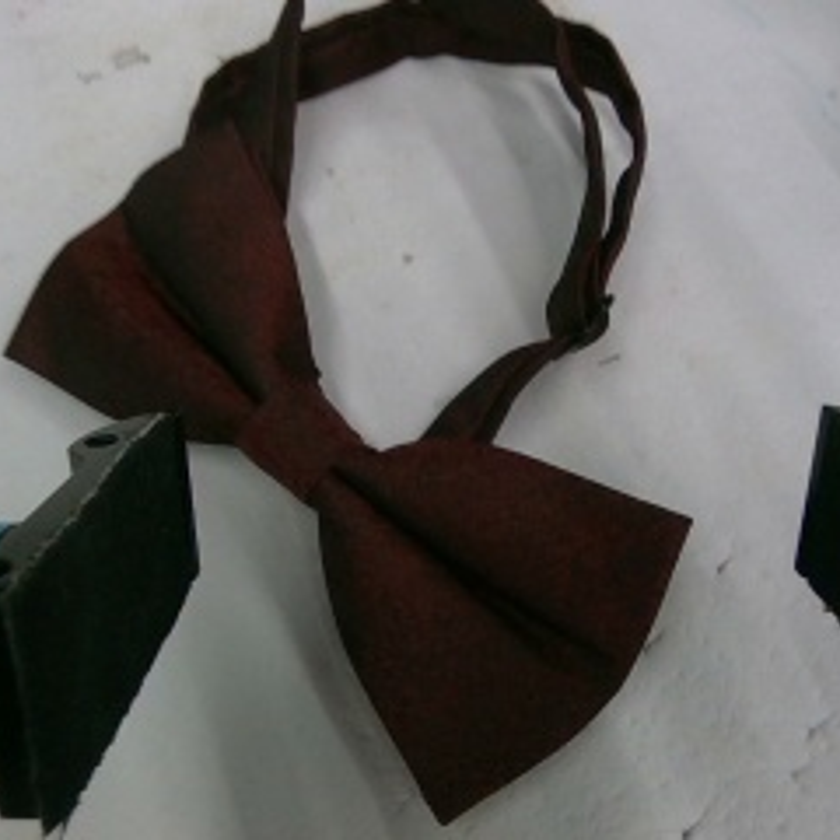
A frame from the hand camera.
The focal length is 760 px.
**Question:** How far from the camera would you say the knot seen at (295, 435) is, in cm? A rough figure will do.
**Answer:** ~12 cm.

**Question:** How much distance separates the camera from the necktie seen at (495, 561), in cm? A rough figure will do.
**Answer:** ~12 cm.

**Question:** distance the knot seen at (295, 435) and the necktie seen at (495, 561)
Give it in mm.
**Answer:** ~37 mm.

